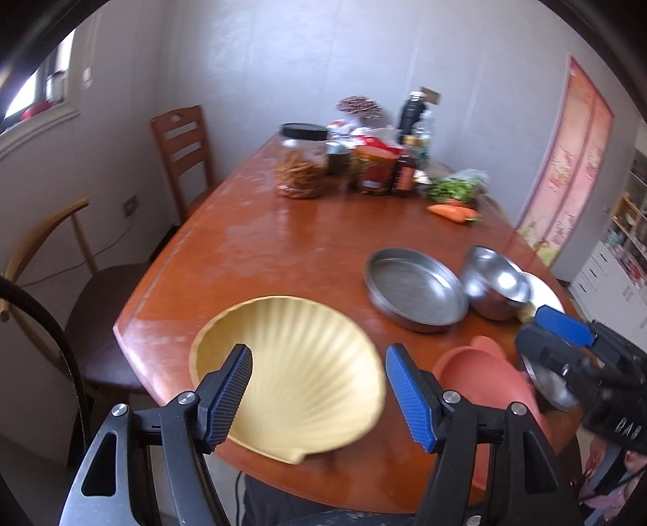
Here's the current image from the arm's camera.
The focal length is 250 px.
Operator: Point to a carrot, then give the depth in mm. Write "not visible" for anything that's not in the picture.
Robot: (x=451, y=211), 496 mm
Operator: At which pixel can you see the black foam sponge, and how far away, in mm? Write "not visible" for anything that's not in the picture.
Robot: not visible
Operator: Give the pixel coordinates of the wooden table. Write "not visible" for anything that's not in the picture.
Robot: (x=283, y=243)
